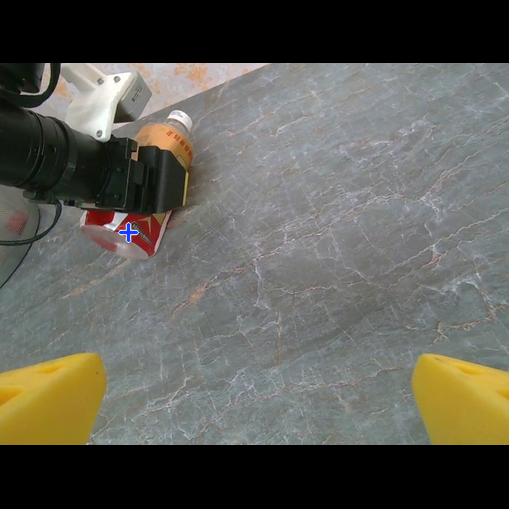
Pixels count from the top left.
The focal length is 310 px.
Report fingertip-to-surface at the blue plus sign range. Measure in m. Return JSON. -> {"value_m": 0.235}
